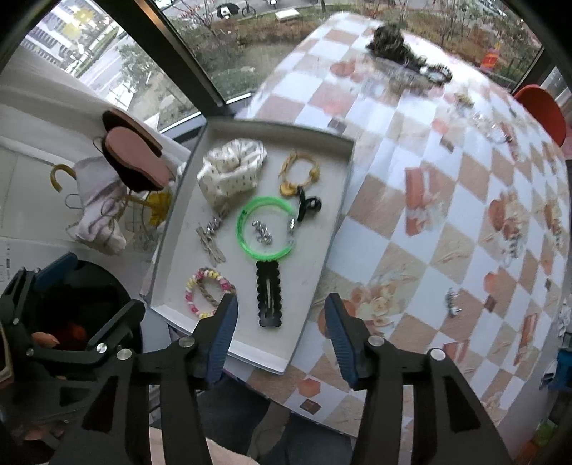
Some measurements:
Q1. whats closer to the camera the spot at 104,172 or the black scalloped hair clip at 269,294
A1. The closer one is the black scalloped hair clip at 269,294.

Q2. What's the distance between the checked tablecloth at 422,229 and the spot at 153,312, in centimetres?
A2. It's about 38.4 cm.

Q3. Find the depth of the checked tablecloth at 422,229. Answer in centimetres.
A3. About 23.9 cm from the camera.

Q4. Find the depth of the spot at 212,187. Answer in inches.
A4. Roughly 9.5 in.

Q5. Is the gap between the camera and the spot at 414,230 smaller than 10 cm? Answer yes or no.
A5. no

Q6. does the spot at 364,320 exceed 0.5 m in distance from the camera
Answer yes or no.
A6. no

